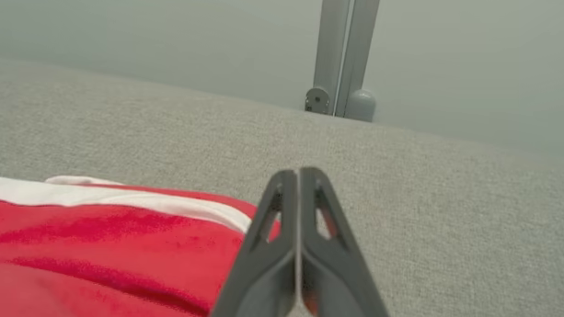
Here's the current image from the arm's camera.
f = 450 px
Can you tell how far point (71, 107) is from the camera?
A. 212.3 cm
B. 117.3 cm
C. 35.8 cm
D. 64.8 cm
C

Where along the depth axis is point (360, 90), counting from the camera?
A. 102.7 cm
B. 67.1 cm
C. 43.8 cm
B

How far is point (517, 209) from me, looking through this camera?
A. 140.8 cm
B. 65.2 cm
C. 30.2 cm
C

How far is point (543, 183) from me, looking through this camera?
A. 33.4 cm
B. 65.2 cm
A

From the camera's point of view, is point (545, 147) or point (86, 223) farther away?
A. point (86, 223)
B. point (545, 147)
B

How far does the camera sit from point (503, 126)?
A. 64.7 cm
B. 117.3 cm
A

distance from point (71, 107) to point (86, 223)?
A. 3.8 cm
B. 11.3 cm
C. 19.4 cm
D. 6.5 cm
C

